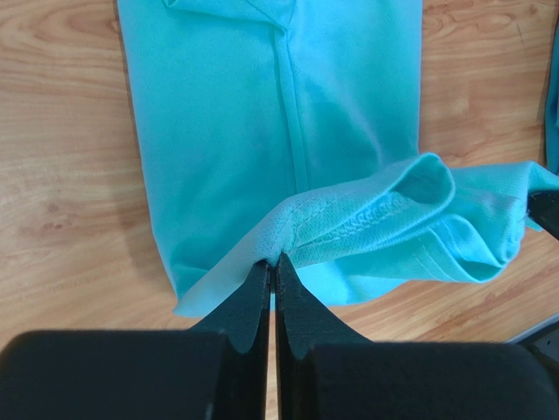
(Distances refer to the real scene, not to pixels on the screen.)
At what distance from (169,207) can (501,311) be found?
0.408m

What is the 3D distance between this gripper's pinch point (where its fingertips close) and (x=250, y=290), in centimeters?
4.7

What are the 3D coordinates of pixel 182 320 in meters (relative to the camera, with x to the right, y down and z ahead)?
(-0.070, 0.079, 0.270)

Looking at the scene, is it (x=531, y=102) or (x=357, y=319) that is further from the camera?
(x=531, y=102)

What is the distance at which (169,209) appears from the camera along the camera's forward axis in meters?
0.241

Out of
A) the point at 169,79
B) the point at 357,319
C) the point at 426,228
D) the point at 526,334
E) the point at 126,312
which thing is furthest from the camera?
the point at 526,334

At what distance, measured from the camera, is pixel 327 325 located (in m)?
0.080

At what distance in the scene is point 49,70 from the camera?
0.663 ft

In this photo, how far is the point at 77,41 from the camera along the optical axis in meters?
0.204

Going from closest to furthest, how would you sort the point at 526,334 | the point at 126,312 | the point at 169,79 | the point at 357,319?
the point at 169,79 → the point at 126,312 → the point at 357,319 → the point at 526,334

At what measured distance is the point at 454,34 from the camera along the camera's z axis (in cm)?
31.8

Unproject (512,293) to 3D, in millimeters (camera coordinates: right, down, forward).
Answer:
(275, 99, 446)

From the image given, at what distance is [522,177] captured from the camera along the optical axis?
19.5 centimetres

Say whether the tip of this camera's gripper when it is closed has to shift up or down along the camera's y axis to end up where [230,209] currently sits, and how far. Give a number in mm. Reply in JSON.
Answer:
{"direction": "up", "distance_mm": 21}

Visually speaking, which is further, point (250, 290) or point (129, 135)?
point (129, 135)

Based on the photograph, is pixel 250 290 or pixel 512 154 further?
pixel 512 154

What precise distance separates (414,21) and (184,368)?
0.324 meters

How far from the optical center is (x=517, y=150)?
0.388 metres

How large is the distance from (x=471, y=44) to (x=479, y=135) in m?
0.082

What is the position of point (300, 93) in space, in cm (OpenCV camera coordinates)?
(1.4, -8.1, 26.3)

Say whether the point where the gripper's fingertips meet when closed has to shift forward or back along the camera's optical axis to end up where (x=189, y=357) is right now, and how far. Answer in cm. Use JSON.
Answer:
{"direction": "back", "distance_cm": 11.7}

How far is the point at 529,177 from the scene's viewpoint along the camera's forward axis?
20.0 centimetres

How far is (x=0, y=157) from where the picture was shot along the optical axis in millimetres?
201

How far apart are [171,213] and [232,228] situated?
42 mm

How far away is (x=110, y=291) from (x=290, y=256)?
0.155 m

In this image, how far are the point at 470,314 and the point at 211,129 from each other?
0.354 m

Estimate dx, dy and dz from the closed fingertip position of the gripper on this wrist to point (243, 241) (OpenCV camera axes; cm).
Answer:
(-1.1, -0.9, -0.5)
